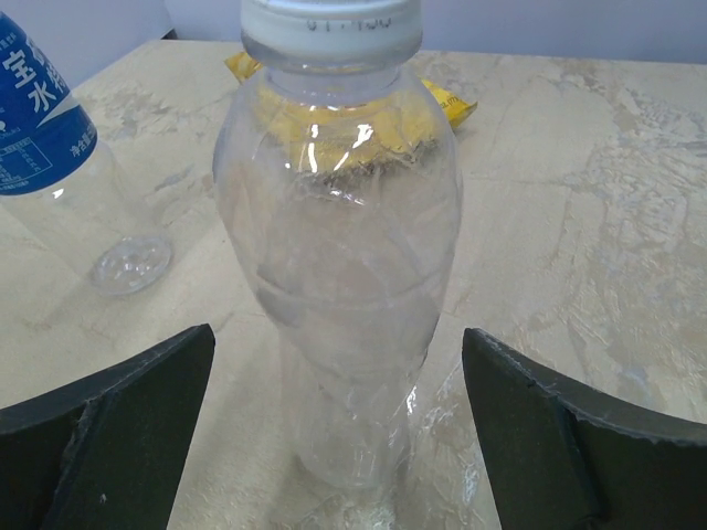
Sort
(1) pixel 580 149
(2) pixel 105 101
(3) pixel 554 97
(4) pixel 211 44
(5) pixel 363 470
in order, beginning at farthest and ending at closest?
(4) pixel 211 44, (2) pixel 105 101, (3) pixel 554 97, (1) pixel 580 149, (5) pixel 363 470

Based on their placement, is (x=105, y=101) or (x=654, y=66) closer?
(x=654, y=66)

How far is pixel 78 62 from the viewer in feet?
1.788

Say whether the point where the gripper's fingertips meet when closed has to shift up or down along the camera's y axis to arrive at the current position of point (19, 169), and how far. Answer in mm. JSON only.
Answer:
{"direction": "up", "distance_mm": 73}

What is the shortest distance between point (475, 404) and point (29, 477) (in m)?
0.112

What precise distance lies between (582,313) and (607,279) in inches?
1.28

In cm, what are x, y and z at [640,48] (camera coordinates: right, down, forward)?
(30.7, -24.2, 46.7)

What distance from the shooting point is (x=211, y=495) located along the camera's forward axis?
20.4 cm

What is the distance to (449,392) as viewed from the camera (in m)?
0.226

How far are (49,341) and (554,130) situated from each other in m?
0.418

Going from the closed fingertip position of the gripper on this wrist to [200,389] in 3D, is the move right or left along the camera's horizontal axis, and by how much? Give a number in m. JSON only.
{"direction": "left", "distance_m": 0.043}

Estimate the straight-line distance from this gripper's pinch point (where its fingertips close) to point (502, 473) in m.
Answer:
0.065

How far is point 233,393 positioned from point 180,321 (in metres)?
0.068

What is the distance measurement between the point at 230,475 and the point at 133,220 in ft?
0.574

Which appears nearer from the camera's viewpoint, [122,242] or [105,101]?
[122,242]

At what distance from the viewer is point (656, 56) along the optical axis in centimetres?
46.7

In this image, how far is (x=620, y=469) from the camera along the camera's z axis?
6.2cm

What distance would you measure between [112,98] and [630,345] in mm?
574

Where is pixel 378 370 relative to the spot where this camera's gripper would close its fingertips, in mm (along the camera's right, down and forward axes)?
(18, 32, 91)

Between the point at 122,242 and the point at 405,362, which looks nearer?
the point at 405,362

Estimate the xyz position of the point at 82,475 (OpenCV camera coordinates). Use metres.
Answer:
(-0.051, 0.038, 0.078)

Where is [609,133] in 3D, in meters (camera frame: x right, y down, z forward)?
(0.212, -0.115, 0.363)

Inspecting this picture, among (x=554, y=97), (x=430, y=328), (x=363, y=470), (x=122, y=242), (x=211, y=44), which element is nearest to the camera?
(x=363, y=470)

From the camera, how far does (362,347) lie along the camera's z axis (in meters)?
0.249

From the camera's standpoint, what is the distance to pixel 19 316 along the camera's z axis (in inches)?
11.51

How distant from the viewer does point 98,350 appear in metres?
0.267

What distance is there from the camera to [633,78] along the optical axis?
1.368 feet
